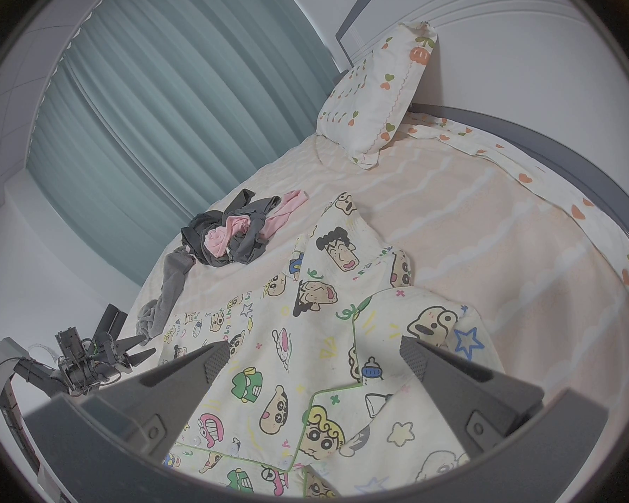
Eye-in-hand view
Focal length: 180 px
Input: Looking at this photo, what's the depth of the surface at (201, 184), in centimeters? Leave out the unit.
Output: 131.1
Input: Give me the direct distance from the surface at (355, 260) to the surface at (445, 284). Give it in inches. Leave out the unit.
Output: 4.0
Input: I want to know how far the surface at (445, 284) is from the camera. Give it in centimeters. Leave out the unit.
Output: 15.9
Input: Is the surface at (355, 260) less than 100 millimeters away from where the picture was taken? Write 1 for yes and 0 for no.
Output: 0
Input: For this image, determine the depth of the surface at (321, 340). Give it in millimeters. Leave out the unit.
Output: 170
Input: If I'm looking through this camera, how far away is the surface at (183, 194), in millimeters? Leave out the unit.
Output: 1324
